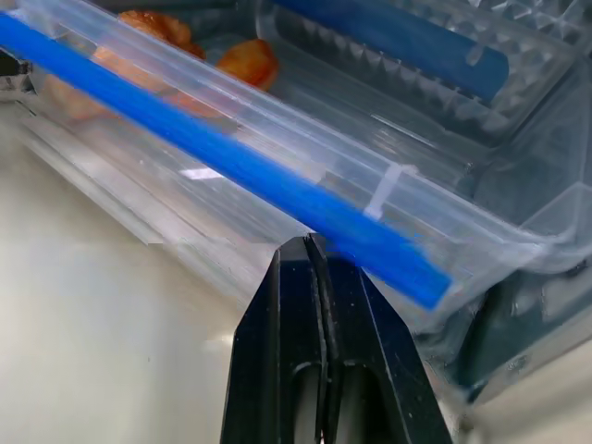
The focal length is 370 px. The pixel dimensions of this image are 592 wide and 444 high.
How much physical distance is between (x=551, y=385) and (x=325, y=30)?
24.0cm

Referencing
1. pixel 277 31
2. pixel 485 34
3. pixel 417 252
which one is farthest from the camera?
pixel 277 31

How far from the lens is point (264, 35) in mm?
273

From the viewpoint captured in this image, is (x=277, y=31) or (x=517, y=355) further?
(x=277, y=31)

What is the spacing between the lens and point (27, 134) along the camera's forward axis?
0.163m

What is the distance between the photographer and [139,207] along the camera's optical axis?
150 mm

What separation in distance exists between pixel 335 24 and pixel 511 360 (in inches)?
8.99

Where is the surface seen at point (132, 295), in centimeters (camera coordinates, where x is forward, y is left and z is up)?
(16.2, 7.1, -3.3)

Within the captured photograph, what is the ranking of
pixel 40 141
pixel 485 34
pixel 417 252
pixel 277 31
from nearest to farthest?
pixel 417 252, pixel 40 141, pixel 485 34, pixel 277 31

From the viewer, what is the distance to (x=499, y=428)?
4.32 inches

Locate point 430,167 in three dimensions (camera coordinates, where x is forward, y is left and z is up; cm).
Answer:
(22.5, -8.6, 3.3)

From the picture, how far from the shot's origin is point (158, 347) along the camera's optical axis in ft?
0.487

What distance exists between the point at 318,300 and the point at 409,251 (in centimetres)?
2.4

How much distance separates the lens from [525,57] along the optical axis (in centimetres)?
20.9

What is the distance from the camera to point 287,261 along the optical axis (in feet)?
0.249

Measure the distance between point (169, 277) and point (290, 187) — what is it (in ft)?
0.368

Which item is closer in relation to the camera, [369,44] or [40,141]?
[40,141]

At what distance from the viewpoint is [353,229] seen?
7.9 centimetres

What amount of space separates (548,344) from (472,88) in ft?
0.589

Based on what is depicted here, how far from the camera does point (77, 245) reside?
17.3 cm

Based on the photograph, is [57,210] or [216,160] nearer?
[216,160]

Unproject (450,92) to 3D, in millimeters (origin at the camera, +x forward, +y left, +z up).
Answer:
(230, -101, 82)

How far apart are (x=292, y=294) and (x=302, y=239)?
0.82 inches
